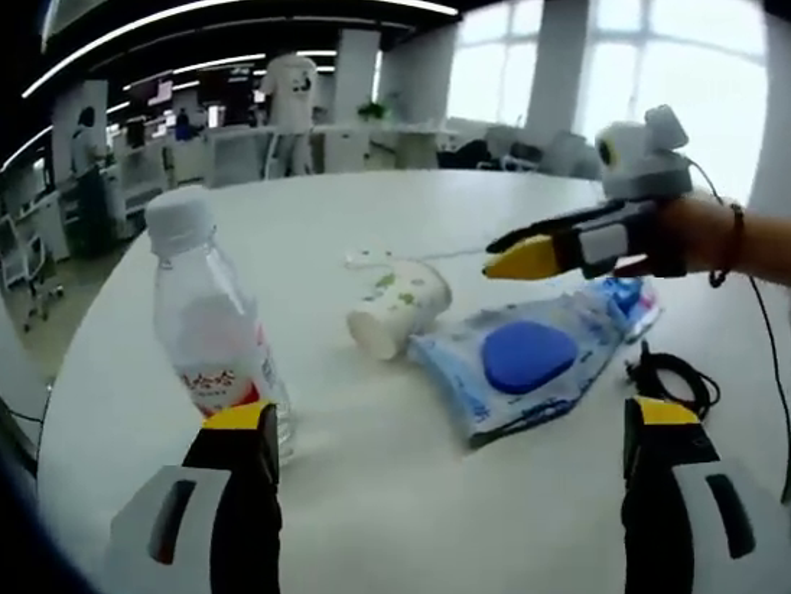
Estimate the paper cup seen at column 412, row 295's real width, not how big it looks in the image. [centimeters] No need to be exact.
Approximately 5 cm.
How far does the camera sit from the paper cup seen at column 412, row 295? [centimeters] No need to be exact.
26 cm from the camera.
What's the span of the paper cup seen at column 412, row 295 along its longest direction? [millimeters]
Estimated 98 mm.
